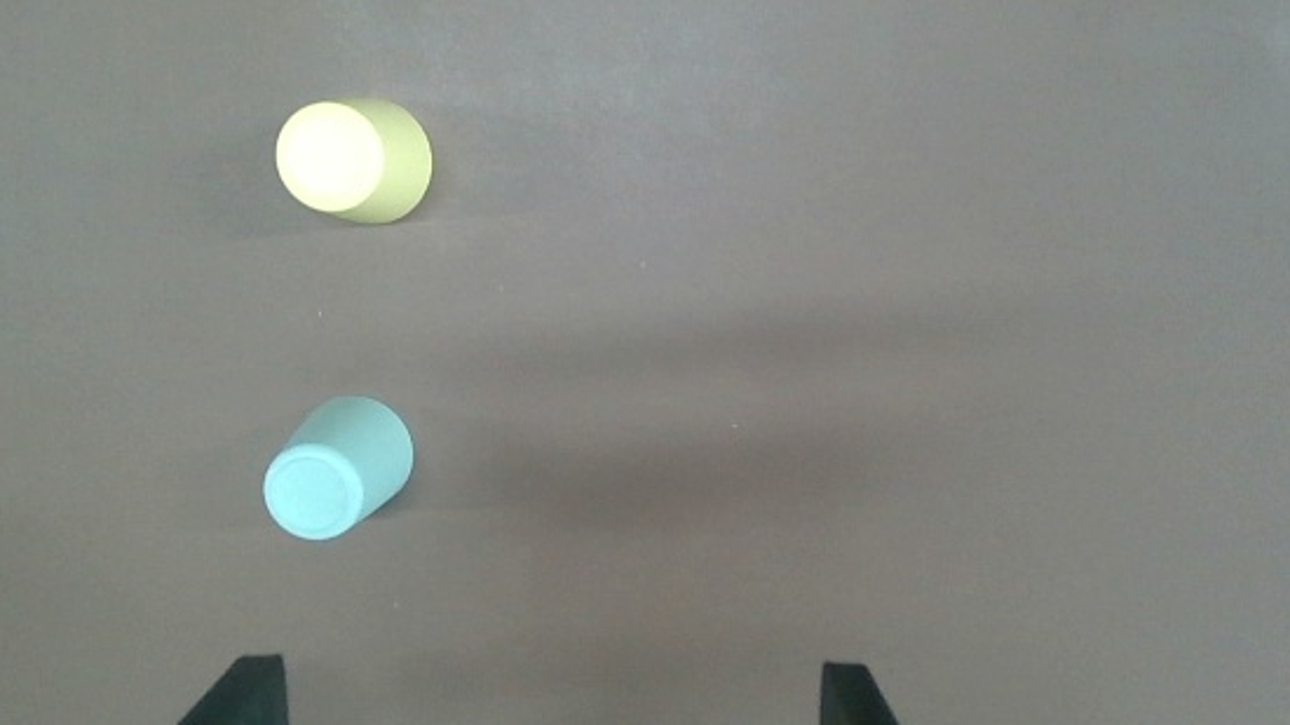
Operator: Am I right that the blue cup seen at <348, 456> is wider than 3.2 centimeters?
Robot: yes
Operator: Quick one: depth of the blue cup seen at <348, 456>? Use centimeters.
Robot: 51 centimeters
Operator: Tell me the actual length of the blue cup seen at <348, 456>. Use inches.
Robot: 4 inches
